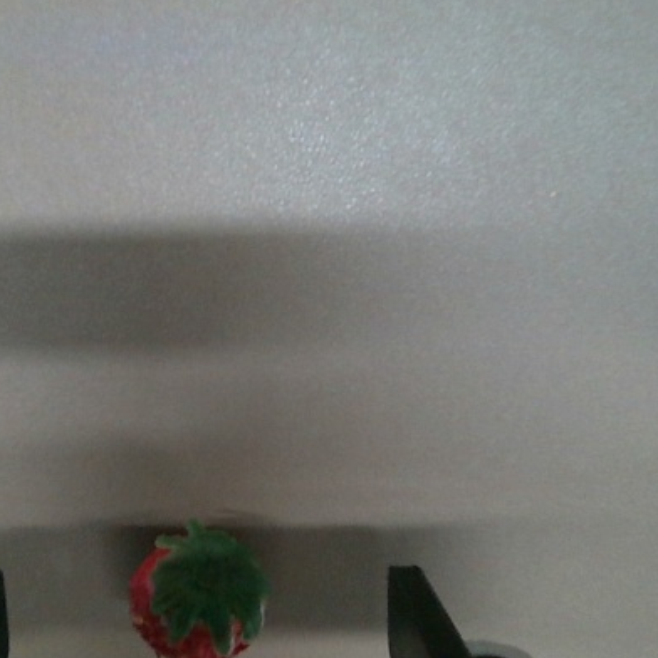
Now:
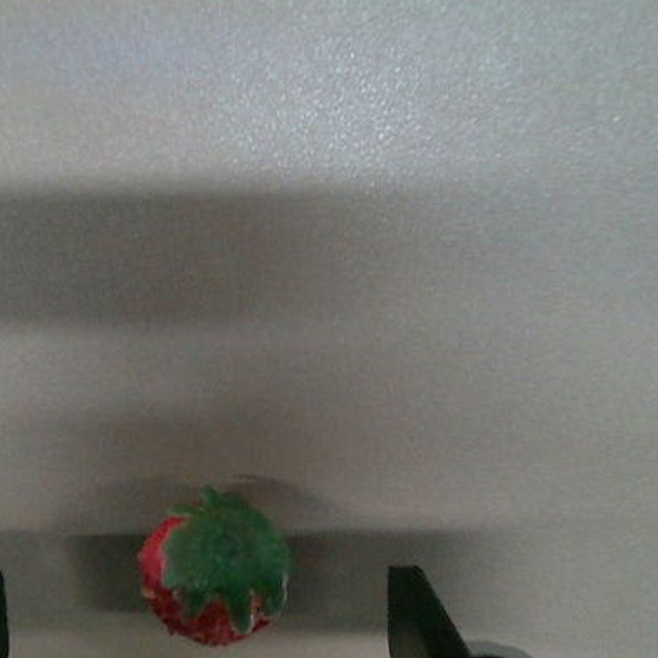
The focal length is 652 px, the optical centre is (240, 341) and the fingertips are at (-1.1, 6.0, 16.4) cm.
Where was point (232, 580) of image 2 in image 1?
[214, 606]
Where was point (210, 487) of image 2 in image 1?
[195, 520]
